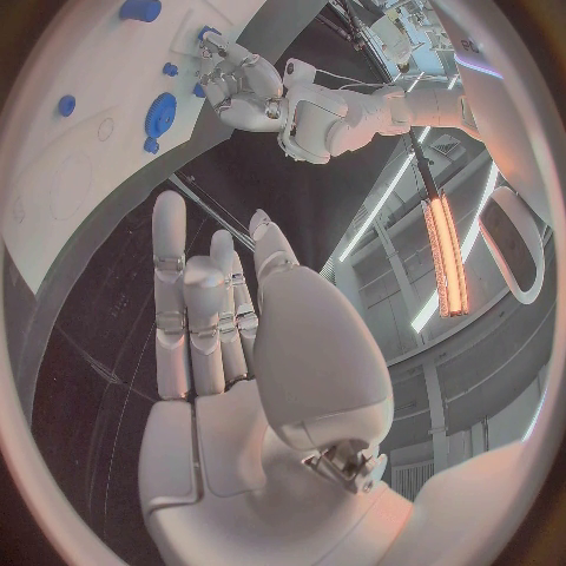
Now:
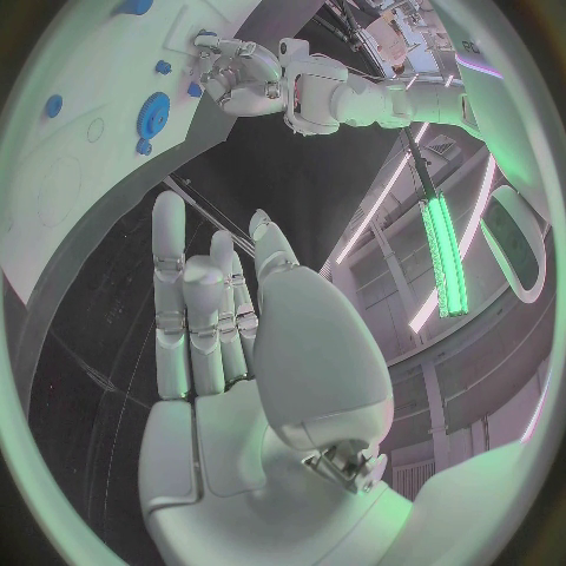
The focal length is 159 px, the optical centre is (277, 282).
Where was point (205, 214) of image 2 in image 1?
[209, 210]
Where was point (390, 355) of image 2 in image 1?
[391, 355]
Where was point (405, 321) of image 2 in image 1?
[406, 321]
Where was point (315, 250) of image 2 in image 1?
[317, 249]
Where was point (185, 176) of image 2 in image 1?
[190, 173]
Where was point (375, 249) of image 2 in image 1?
[378, 248]
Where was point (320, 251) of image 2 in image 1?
[321, 251]
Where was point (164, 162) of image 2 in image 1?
[170, 160]
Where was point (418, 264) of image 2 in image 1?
[421, 264]
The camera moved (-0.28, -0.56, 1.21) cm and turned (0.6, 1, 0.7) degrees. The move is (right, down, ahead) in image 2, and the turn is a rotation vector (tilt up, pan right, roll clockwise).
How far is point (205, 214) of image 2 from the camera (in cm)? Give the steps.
Match in image 1: (209, 210)
Lens distortion: too large to triangulate
Depth by eye ≈ 92.7 cm
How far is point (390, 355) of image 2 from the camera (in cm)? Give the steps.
Match in image 1: (391, 355)
Lens distortion: too large to triangulate
Depth by eye ≈ 196.3 cm
